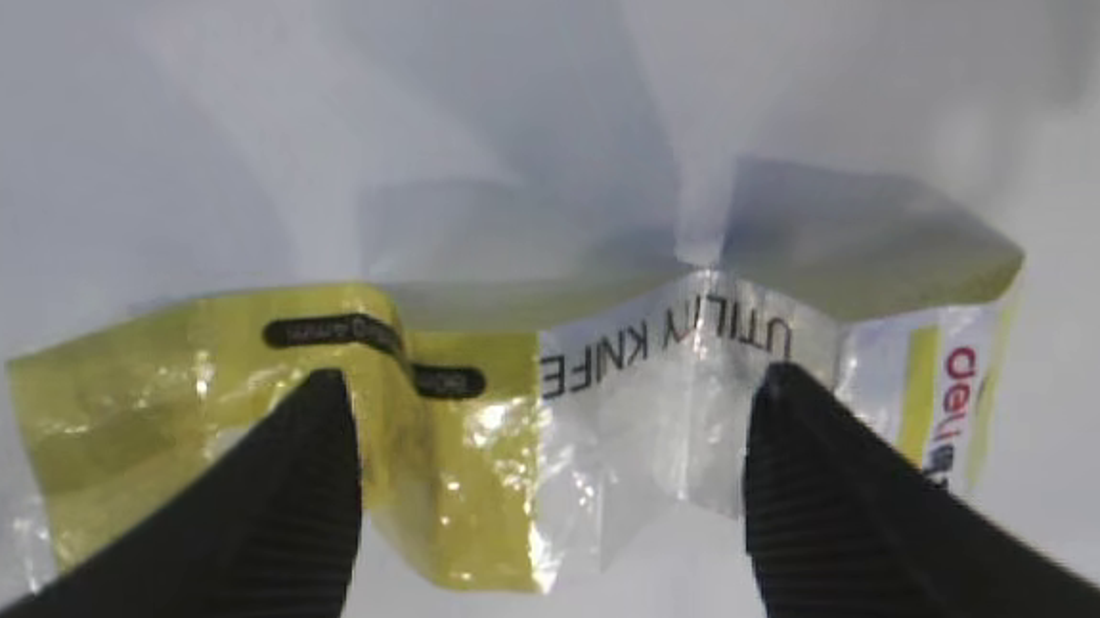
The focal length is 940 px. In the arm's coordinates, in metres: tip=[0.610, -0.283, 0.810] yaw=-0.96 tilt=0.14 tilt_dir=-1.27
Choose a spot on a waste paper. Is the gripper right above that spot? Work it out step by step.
Waste paper: pixel (515, 425)
Where the gripper would land: (549, 394)
Gap right in the picture ≈ -0.005 m
Gap up in the picture ≈ -0.002 m
Picture right, in the arm's axes = (cos(yaw), sin(yaw)) = (cos(-0.96), sin(-0.96)) = (0.574, -0.819)
Picture up, in the arm's axes = (-sin(yaw), cos(yaw)) = (0.819, 0.574)
Move = gap right * picture right + gap up * picture up = -0.005 * (0.574, -0.819) + (-0.002) * (0.819, 0.574) = (-0.005, 0.003) m
New position = tip + move = (0.610, -0.283) + (-0.005, 0.003) = (0.605, -0.280) m
Distance to move = sqrt((-0.005)^2 + 0.003^2) = 0.006 m
Lined up (within 0.02 m)? 0.006 < 0.02, so yes
